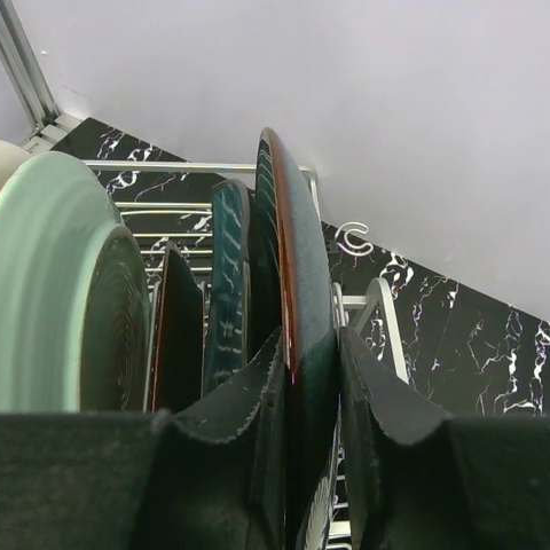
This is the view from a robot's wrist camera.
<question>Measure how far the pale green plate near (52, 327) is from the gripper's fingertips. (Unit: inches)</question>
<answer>Distance is 3.4in.</answer>
